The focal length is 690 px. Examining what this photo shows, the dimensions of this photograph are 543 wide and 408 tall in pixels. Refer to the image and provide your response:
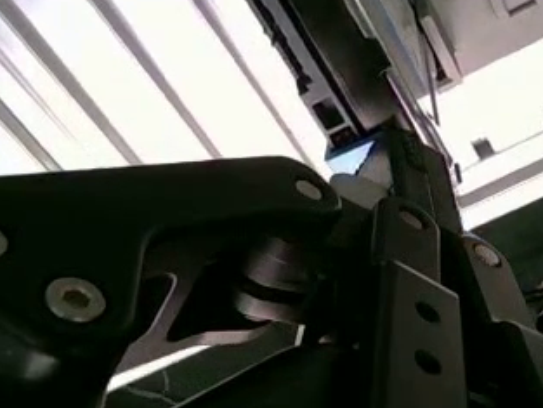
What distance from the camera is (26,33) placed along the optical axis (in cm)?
33.6

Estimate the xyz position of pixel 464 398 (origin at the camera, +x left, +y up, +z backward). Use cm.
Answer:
(-2.3, -2.3, -7.8)

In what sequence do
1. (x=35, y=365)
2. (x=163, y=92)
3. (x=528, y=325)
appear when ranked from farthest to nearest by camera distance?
(x=163, y=92) > (x=528, y=325) > (x=35, y=365)

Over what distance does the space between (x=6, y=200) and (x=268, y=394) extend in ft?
0.127

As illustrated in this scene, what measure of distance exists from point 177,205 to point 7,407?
34 millimetres

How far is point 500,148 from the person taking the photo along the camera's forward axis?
13.39 inches

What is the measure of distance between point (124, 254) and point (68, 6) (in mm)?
270

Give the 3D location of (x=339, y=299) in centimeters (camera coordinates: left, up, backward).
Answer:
(-1.1, -1.5, -10.5)

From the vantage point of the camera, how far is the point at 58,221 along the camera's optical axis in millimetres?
86

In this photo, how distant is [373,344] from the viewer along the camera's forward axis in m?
0.083

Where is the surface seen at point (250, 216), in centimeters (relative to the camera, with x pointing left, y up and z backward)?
(0.3, -0.2, -10.2)

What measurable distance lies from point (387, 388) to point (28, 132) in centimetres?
32.4

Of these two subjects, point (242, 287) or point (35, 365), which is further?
point (242, 287)

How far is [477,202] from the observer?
0.358m

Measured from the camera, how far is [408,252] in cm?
10.6

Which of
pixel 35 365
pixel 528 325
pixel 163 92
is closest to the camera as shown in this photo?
pixel 35 365

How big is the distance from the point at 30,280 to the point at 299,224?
0.043 m

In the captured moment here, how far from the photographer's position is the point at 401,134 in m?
0.149

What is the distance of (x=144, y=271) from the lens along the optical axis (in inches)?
3.68

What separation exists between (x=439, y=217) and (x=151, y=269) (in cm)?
5.7

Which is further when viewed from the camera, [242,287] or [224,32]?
[224,32]

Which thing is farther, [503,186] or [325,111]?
[503,186]

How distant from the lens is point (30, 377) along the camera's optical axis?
73mm
